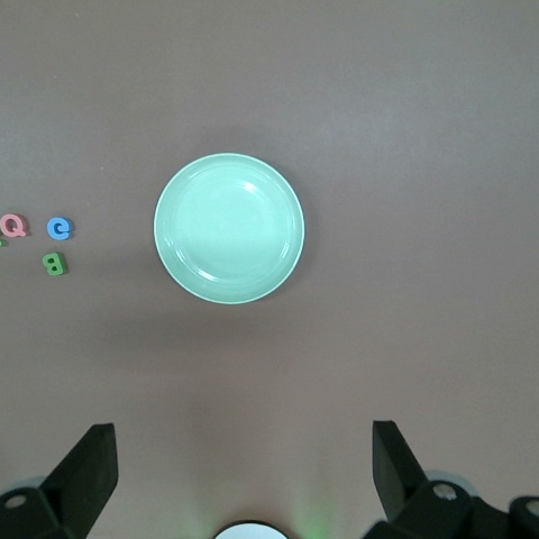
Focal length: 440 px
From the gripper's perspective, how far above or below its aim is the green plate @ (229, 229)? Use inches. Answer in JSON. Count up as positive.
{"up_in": 2.6}

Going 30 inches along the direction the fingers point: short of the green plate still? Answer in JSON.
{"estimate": false}

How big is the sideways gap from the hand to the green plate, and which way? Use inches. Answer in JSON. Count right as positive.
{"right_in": -1.7}

